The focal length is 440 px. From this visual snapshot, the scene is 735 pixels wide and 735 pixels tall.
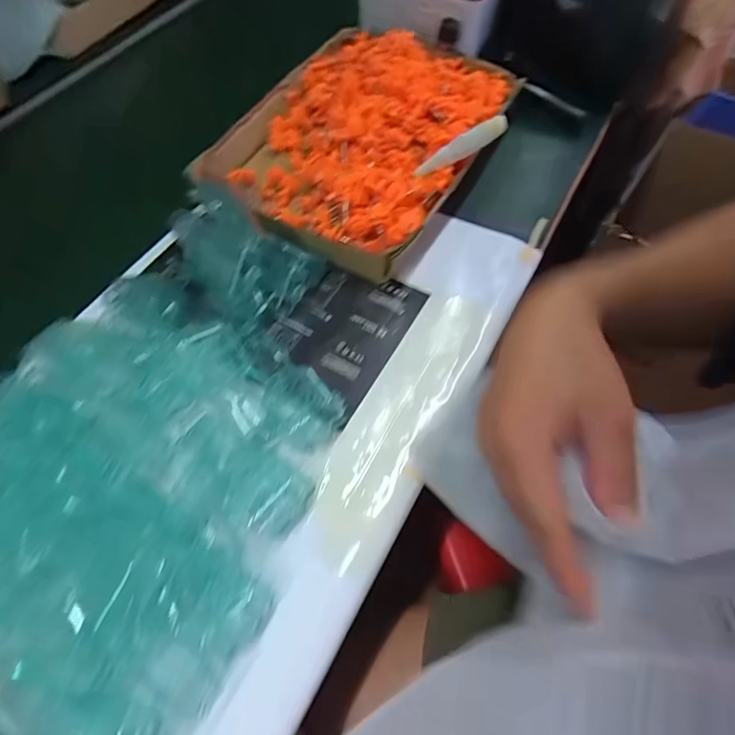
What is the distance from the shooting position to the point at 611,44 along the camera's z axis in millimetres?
762

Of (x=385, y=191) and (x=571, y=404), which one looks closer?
(x=571, y=404)

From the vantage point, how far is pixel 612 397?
0.221 m

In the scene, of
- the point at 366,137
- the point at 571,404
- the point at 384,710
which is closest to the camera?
the point at 384,710

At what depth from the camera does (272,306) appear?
0.451 m

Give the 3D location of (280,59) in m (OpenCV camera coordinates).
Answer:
(-0.158, -0.560, 0.796)

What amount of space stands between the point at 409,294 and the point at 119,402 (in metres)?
0.296

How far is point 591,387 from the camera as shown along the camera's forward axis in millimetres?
225

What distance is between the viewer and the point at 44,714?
0.269 m

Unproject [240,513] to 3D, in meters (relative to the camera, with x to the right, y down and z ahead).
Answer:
(-0.100, 0.115, 0.344)

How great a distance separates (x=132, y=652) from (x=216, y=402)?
189mm

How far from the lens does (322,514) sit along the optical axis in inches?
14.17

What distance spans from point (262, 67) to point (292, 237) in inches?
22.49

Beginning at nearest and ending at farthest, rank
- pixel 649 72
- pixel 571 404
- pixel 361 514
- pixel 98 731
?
pixel 571 404, pixel 98 731, pixel 361 514, pixel 649 72

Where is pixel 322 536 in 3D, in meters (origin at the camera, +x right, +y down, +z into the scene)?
(-0.036, 0.137, 0.353)

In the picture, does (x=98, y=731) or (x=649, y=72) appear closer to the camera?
(x=98, y=731)

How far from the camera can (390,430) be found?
0.400 m

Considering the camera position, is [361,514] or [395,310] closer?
[361,514]

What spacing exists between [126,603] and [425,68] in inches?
25.27

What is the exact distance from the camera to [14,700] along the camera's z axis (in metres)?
0.274

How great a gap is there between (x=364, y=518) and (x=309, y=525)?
0.046 m

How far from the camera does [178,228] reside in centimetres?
45.8

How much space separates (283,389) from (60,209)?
75.1cm
